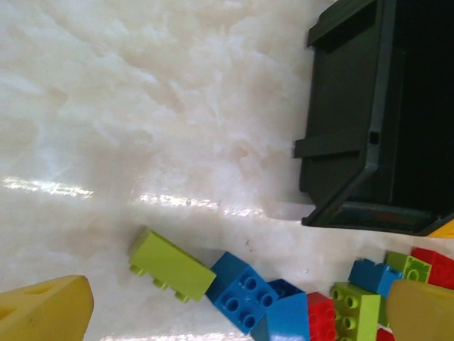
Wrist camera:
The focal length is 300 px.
- Would pushing the lime green brick located at (174, 268) away from the blue square brick located at (281, 333) send it rightward in this image?
A) yes B) no
- B)
- Which side of the lime green brick located at (174, 268), left or right in the camera view, faces away from the blue square brick located at (281, 333)?
A) right B) left
- B)
